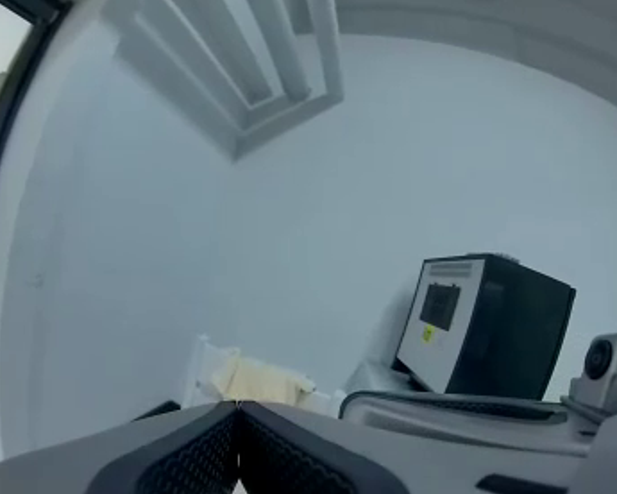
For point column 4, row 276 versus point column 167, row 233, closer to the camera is point column 4, row 276.
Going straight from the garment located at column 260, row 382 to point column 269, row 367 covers 4 cm.
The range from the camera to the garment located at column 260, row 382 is 50 cm.
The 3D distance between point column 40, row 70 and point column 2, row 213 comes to 47 cm.
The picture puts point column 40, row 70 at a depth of 48 cm.
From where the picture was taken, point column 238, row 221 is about 143 cm away.
